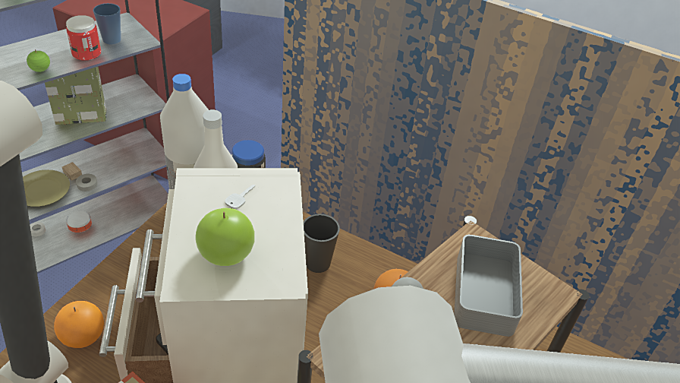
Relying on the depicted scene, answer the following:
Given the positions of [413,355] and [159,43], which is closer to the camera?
[413,355]

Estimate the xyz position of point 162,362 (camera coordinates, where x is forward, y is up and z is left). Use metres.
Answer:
(1.005, -0.251, 0.262)

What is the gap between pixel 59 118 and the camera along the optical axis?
2.17 meters

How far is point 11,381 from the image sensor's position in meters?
0.93

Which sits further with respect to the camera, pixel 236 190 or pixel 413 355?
pixel 236 190

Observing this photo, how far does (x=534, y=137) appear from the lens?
55.71 inches

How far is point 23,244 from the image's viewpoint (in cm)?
73.5

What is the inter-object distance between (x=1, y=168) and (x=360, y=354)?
1.360 feet

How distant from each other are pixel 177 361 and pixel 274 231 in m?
0.23

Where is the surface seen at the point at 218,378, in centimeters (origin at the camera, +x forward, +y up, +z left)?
(99.8, -27.3, 17.8)

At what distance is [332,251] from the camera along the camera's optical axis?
1.25 meters

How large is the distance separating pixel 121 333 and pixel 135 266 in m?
0.13

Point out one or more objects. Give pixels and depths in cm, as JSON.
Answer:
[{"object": "tray", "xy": [489, 286], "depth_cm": 89.9}, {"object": "key", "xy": [237, 198], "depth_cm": 100.6}, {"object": "cup", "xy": [319, 248], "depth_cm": 122.7}]

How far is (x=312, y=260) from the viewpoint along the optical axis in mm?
1258

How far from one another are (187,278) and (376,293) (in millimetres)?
513

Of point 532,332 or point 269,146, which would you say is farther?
point 269,146

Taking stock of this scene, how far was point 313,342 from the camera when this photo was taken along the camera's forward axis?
117.2cm

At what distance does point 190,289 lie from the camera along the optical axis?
88.3 centimetres
